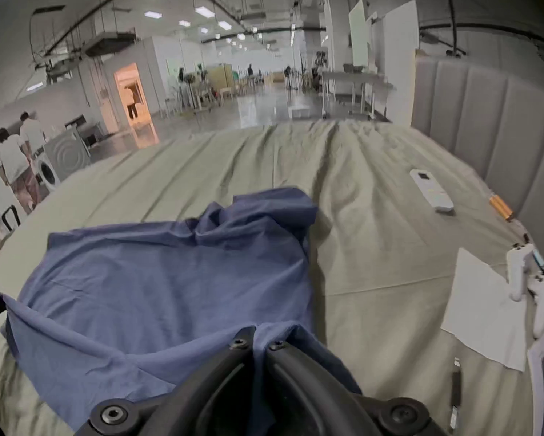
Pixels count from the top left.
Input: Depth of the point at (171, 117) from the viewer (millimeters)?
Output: 4845 mm
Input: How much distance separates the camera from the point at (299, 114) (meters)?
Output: 2.814 m
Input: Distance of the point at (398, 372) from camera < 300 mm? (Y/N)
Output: Y
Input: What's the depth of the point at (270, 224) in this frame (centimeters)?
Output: 26.7 cm
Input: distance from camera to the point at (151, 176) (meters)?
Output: 0.540 m
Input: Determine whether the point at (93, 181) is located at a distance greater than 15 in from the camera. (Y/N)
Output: Y
